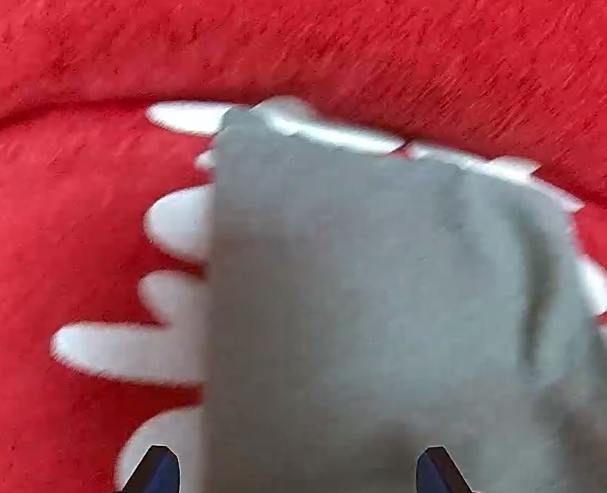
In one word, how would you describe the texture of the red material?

Fuzzy

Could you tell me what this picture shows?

A plain grey piece of fabric lies on a fuzzy red surface with white rounded shapes showing around its edges, and two dark gripper tips appear at the bottom.

Say which is nearer to the lens: the spot at (56, 193) or the small grey garment seen at (364, 318).

The small grey garment seen at (364, 318)

Not the pixel distance, the real one: how far is the spot at (27, 340) from the small grey garment seen at (364, 318)? Roughly is fine.

16 cm

Find the difference in distance from the camera, the spot at (388, 26) versus the spot at (27, 340). Roughly is fine.

4 cm

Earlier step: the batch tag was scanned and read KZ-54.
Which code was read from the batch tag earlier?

The batch tag read KZ-54.

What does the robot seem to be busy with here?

Handling a grey cloth

